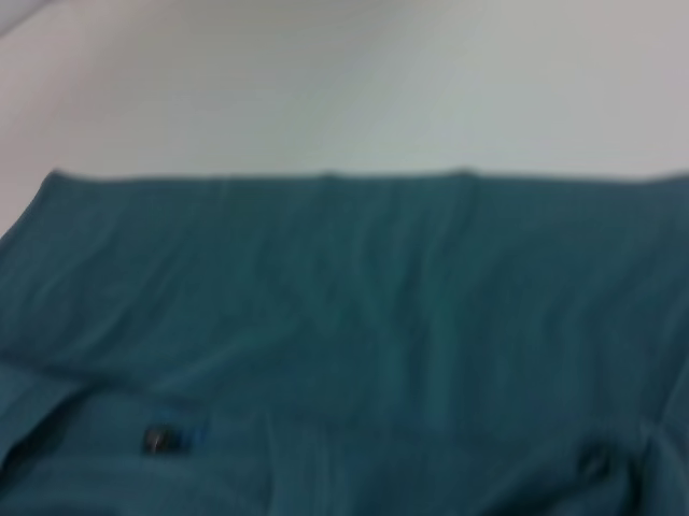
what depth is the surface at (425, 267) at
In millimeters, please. That's 401 mm.
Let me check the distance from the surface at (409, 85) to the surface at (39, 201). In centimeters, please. Roughly 33.3 cm.
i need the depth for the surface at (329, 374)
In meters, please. It's roughly 0.356 m from the lens.
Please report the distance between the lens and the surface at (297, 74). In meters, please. The surface at (297, 74) sits about 0.637 m away.
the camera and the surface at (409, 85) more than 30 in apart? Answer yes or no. no
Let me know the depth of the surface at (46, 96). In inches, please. It's 29.2 in away.
